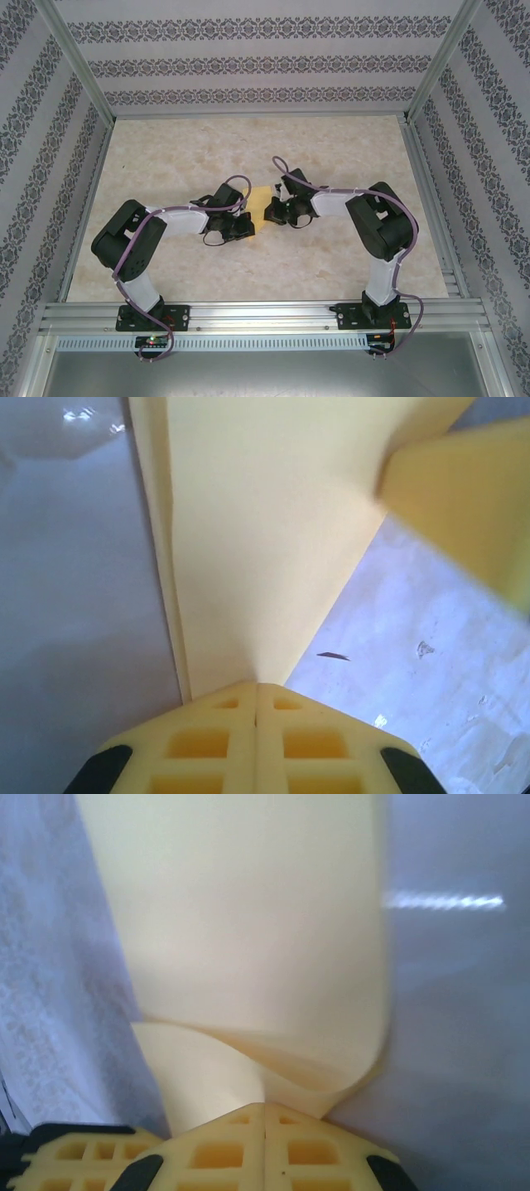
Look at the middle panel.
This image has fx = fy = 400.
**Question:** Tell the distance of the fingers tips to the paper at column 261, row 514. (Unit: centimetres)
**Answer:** 4.6 cm

